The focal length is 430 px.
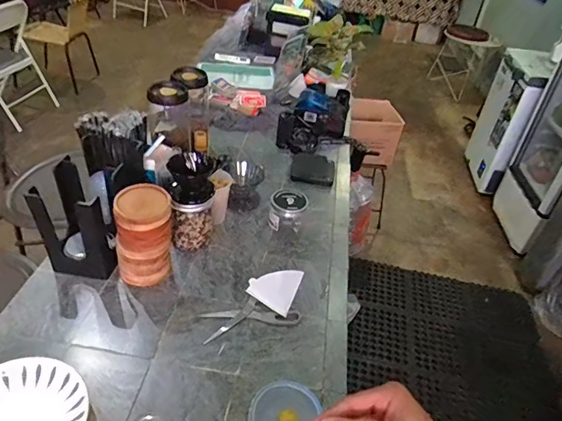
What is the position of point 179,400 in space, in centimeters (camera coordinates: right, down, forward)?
(-16.5, 30.8, 69.4)

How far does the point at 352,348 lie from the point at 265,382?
1310 mm

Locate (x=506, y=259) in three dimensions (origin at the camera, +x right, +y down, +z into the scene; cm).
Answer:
(139.6, 30.3, 262.5)

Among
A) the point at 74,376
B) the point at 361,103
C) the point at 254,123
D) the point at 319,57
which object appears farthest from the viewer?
the point at 361,103

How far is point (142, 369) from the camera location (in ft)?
2.409

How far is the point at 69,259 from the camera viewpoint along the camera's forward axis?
2.802 ft

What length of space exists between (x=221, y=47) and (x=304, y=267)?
1.570 meters

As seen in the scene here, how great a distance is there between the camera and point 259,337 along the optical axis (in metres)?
0.806

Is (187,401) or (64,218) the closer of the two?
(187,401)

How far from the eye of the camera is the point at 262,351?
77.9 centimetres

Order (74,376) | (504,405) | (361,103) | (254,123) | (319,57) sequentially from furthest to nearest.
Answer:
(361,103) > (504,405) > (319,57) > (254,123) > (74,376)

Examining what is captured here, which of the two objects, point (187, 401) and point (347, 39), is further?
point (347, 39)

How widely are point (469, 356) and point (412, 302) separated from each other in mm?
375

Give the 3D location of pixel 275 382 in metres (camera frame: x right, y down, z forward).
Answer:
(-0.009, 0.288, 0.716)

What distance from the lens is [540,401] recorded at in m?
1.864

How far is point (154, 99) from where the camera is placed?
1079 millimetres

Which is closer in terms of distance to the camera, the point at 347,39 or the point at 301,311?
the point at 301,311

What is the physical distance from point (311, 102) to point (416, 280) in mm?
1368

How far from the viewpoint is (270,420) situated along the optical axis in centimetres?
67.4

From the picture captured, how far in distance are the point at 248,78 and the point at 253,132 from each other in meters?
0.490

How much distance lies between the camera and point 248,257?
3.170 ft

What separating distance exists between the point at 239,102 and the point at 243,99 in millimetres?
20

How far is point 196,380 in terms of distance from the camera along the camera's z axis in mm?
727
